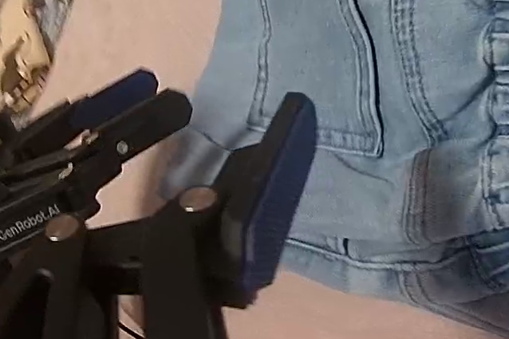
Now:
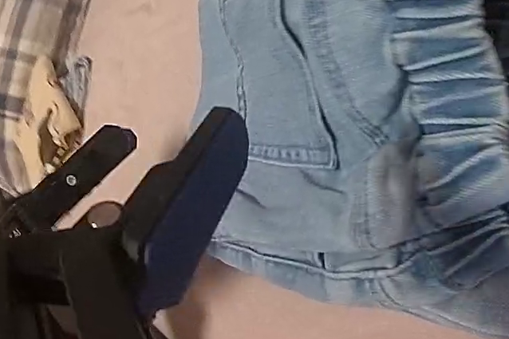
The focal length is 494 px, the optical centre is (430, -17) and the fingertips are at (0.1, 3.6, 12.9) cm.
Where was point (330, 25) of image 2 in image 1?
[418, 13]
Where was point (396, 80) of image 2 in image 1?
[482, 78]
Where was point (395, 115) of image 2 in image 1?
[464, 112]
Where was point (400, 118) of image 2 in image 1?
[472, 116]
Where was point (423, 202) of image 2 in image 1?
[493, 199]
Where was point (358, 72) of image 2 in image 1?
[440, 64]
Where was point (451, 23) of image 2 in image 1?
out of view
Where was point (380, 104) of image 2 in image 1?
[454, 98]
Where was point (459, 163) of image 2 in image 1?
out of view
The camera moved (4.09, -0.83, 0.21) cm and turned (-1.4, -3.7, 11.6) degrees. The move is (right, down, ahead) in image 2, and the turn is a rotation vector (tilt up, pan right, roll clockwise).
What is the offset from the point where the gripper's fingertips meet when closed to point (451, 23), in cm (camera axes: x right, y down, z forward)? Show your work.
Same point in image 1: out of view, so can't triangulate
Depth by eye ≈ 12.8 cm
Right of the camera = (x − centre x) × depth ÷ focal length = (451 − 430) × 12.8 ÷ 494 = 0.5 cm
Down from the camera = (y − centre y) × depth ÷ focal length = (23 − (-17)) × 12.8 ÷ 494 = 1.0 cm
Offset = (right, down, depth) − fingertips = (0.5, 1.0, 12.8) − (0.1, 3.6, 12.9) = (0.4, -2.6, -0.1) cm
Between the fingers? no
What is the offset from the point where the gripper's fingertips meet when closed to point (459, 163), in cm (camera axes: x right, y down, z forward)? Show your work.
Same point in image 1: out of view, so can't triangulate
Depth by eye ≈ 12.4 cm
Right of the camera ≈ 0.8 cm
Down from the camera ≈ 4.7 cm
Offset = (right, down, depth) − fingertips = (0.8, 4.7, 12.4) − (0.1, 3.6, 12.9) = (0.7, 1.1, -0.5) cm
Between the fingers? yes
